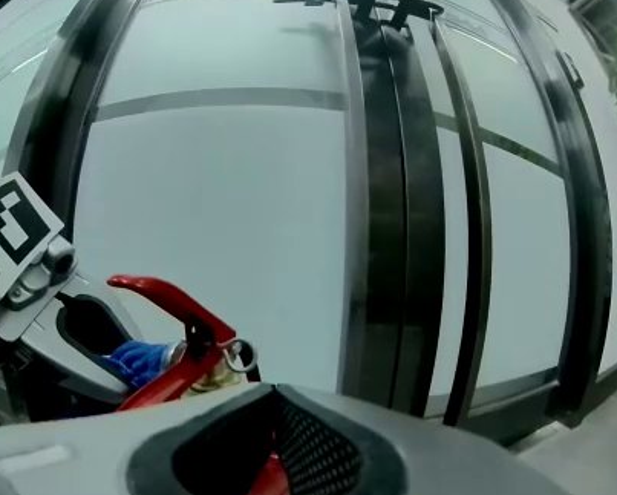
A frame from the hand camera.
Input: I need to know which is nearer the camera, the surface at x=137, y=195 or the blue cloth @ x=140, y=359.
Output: blue cloth @ x=140, y=359
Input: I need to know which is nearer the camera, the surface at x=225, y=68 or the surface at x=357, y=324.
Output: surface at x=357, y=324
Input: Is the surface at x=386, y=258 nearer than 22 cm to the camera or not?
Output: nope
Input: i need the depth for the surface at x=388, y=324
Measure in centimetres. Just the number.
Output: 42.3
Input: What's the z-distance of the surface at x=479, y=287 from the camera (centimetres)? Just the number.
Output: 36.9
